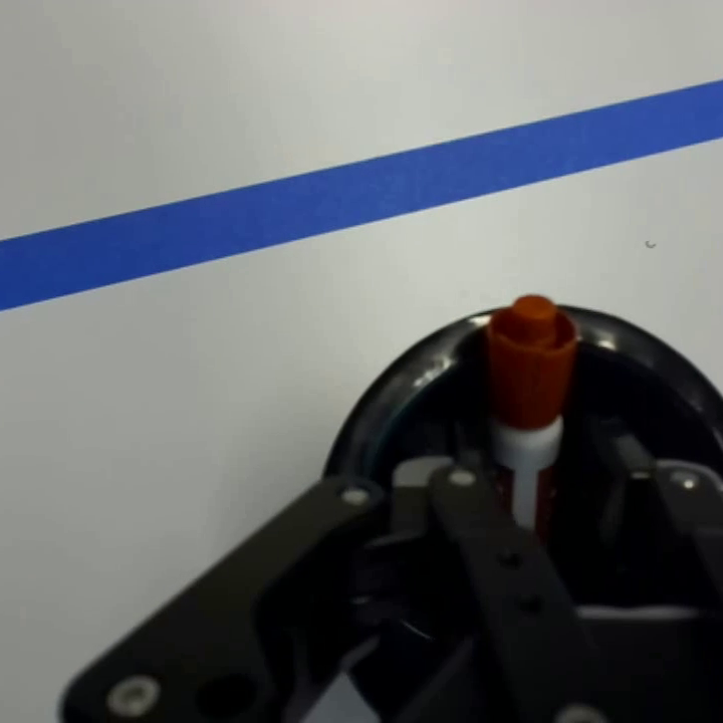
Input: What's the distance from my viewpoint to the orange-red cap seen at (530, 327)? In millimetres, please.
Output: 143 millimetres.
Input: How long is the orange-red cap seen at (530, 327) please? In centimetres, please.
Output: 2.7 centimetres or so.
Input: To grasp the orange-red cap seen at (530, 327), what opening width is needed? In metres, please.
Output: Around 0.017 metres, I'd say.
